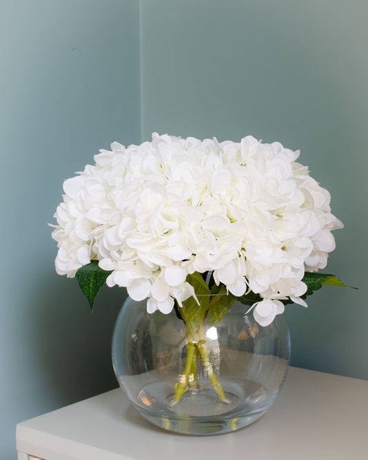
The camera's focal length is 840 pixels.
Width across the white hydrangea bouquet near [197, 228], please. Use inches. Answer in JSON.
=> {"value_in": 11.4}
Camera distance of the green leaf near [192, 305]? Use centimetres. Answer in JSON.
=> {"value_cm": 90.7}
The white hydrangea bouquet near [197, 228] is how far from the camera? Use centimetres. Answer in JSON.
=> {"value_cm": 85.1}
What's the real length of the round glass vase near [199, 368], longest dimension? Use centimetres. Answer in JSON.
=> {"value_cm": 19.0}
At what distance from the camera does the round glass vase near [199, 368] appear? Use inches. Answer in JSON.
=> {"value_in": 35.9}
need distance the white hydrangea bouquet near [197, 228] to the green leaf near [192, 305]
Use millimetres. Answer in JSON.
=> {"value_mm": 100}
